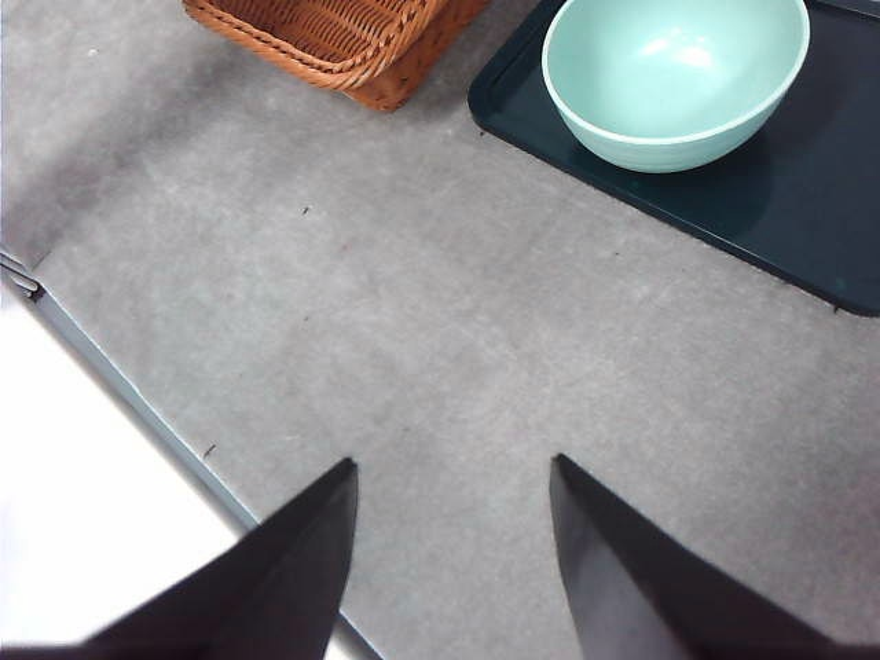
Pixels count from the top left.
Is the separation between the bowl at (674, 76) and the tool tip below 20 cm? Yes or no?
no

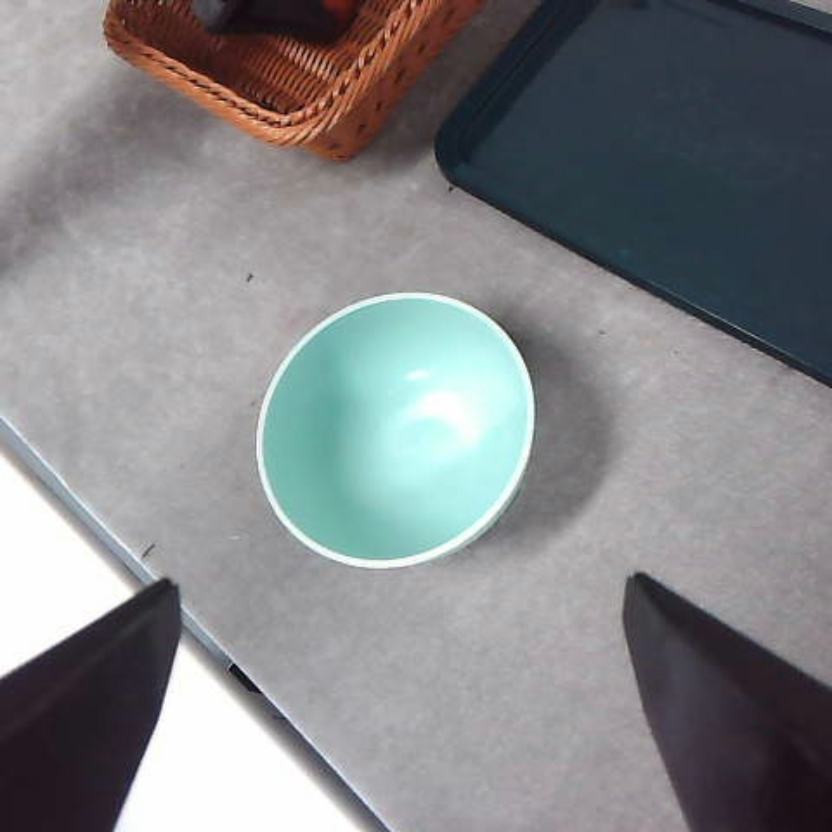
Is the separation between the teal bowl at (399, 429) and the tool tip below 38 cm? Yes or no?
yes

